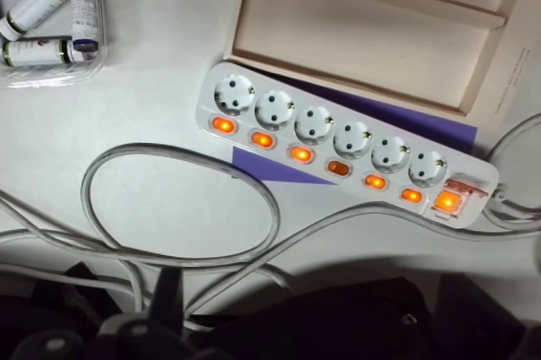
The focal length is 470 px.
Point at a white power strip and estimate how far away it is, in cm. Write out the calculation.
Pixel: (383, 162)
Endpoints: (200, 96), (483, 206)
Span in the image = √((483 − 200)² + (206 − 96)²) = 304 px
True span ≈ 31.2 cm
Distance = focal length × true span ÷ span in the image = 470 × 31.2 ÷ 304 = 48.2 cm
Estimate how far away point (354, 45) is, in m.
0.47
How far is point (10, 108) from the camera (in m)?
0.50
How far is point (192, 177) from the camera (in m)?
0.53
